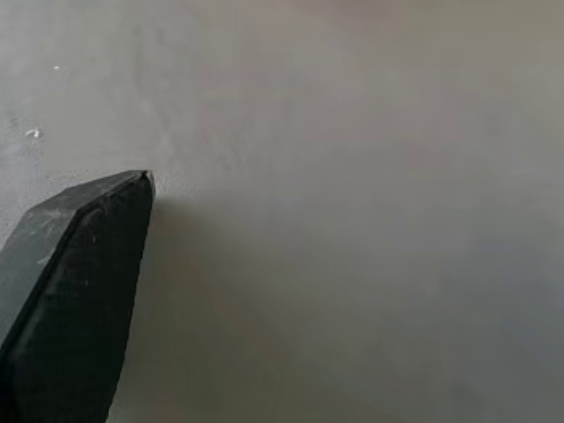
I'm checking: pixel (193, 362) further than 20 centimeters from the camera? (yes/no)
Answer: no
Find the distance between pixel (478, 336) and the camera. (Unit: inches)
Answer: Looks like 3.6 inches.
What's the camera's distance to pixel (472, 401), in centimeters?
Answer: It's 8.8 centimeters away.
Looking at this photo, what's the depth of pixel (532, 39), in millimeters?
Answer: I'd say 123 millimeters.
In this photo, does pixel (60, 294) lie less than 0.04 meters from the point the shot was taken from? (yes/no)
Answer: no
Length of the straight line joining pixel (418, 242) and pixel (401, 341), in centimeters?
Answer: 1.6 centimeters
